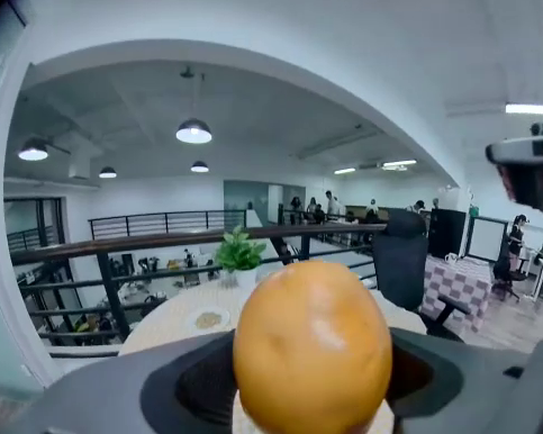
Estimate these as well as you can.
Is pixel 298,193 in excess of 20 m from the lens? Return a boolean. false
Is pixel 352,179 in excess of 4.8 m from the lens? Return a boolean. true
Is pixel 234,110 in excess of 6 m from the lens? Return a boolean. false
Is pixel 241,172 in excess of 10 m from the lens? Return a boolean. false
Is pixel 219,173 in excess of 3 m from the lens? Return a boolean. true
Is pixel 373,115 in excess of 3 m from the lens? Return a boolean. false
